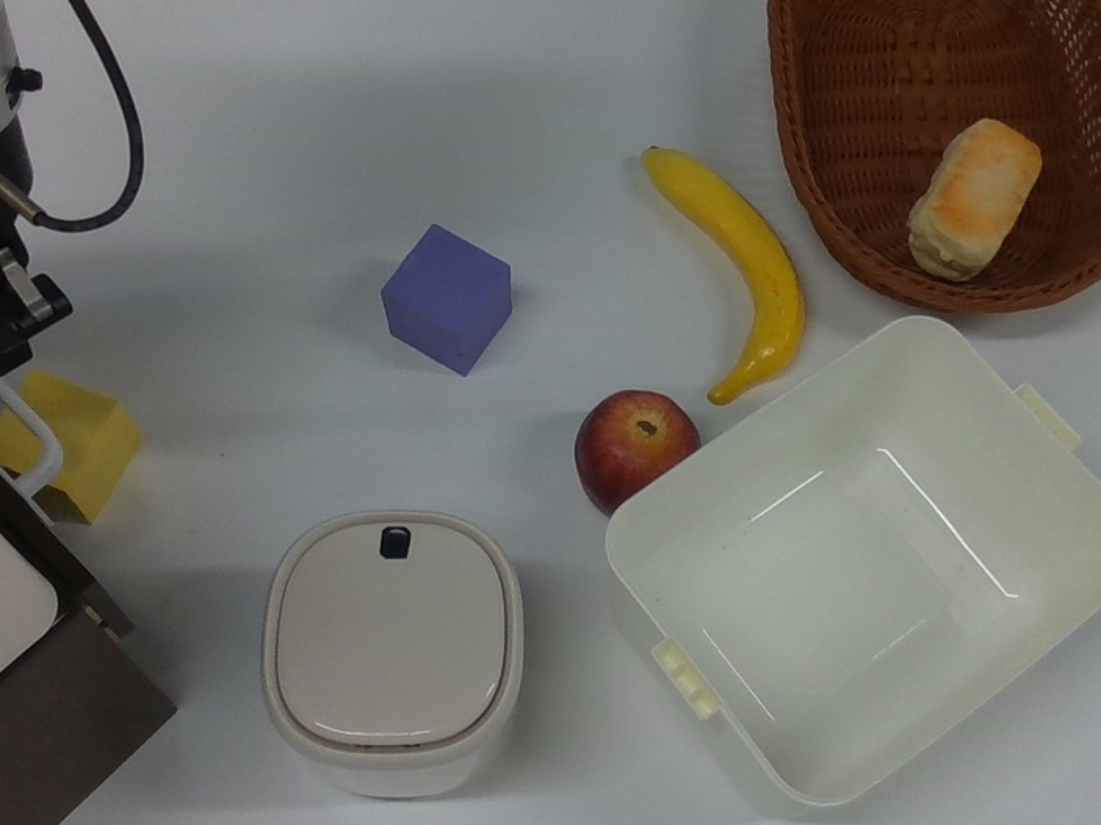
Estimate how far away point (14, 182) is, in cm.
62.6
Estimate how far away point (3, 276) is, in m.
0.647
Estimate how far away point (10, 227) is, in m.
0.636
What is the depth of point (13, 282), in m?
0.649
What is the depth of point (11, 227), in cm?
63.6
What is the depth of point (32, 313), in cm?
65.2
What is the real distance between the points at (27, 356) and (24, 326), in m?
0.093
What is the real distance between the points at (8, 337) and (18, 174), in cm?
8.8
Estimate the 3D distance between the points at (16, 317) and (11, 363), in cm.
8.8
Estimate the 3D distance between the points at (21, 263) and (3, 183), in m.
0.048
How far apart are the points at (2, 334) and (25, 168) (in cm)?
9.1
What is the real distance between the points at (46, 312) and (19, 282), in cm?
1.8
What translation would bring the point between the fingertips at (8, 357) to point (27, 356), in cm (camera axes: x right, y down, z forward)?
1.4, -0.1, -1.1
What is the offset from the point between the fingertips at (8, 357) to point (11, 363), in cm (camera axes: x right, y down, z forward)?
0.9, 0.4, -1.8
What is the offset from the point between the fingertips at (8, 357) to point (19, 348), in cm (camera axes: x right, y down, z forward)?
1.3, -0.4, -1.9
